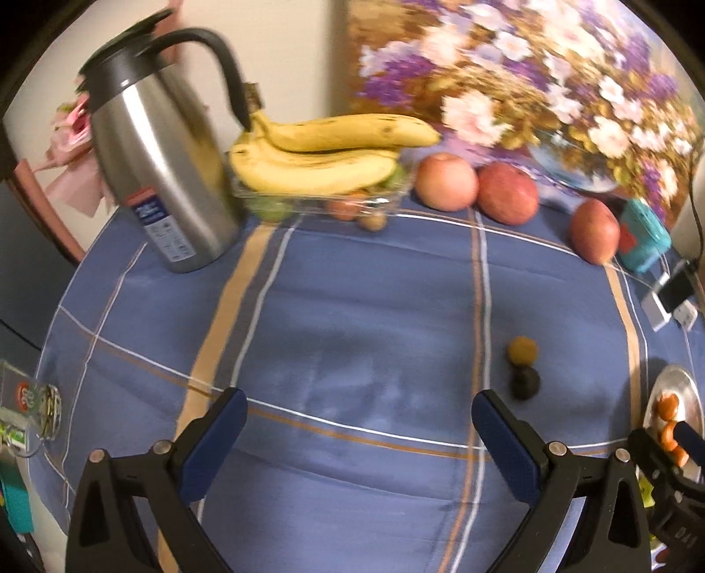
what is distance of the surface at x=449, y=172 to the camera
243 mm

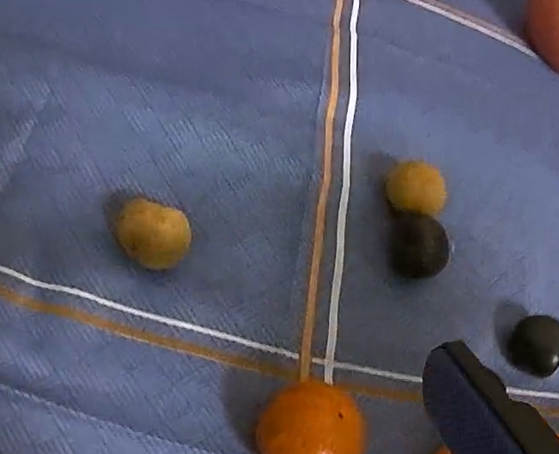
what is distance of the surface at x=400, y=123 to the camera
252 mm

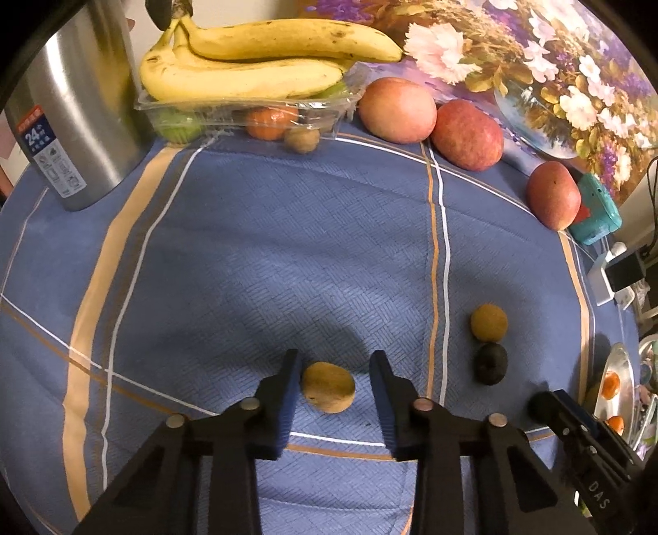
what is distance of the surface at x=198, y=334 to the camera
121 mm

